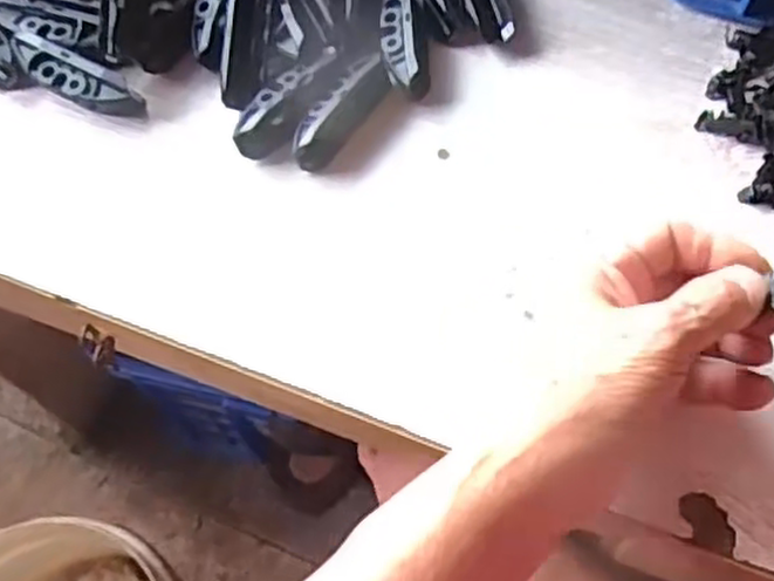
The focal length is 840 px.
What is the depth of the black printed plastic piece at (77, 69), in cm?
41.6
